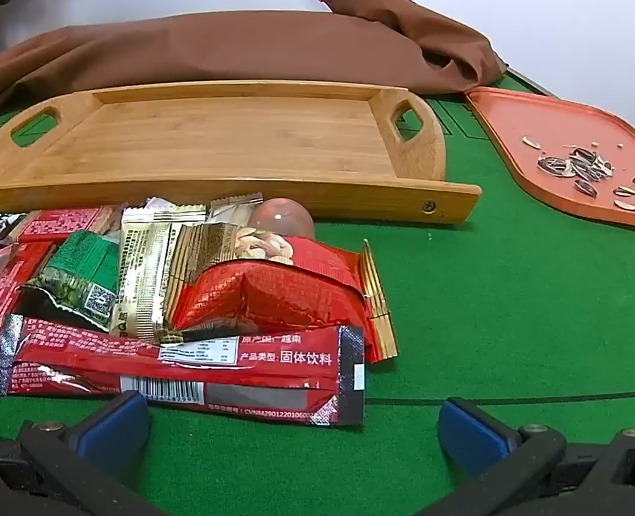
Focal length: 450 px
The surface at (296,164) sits 0.312m from the camera.
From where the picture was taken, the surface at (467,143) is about 0.409m away.
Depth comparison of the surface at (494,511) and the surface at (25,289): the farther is the surface at (25,289).
